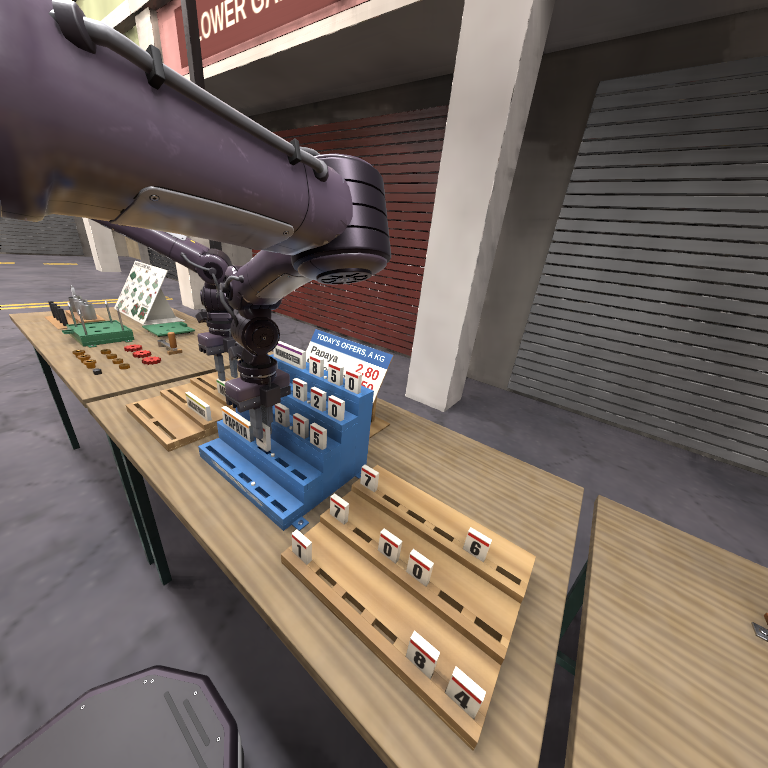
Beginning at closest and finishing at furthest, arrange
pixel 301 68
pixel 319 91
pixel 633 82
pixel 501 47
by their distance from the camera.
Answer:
pixel 501 47 → pixel 633 82 → pixel 301 68 → pixel 319 91

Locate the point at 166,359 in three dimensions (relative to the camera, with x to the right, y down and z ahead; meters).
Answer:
(-0.855, -0.096, 1.195)

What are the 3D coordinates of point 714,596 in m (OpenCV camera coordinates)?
(0.579, 0.372, 0.532)

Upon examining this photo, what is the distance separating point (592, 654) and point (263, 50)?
4.547 m

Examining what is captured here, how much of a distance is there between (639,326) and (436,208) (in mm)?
1908

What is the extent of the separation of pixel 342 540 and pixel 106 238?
1008.0cm

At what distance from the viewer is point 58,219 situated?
28.896ft

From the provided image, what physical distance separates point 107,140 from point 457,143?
2.548m

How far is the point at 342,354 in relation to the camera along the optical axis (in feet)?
2.912

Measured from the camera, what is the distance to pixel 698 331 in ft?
7.526

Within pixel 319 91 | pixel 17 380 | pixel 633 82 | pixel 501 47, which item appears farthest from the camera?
pixel 319 91

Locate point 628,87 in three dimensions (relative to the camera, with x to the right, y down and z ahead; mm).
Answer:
(1740, -2110, 2162)

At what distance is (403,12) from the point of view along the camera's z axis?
7.040 ft

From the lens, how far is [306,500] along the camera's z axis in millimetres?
586

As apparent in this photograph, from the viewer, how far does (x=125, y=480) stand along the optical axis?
42.25 inches

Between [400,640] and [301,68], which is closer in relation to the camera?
[400,640]

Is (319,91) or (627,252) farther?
(319,91)

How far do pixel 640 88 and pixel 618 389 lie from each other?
221.1 centimetres

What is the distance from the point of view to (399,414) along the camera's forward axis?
99.5 centimetres

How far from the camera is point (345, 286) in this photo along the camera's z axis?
4204mm

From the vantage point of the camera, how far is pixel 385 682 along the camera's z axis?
1.248 ft

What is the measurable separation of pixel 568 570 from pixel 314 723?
3.023 ft

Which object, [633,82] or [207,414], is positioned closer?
[207,414]
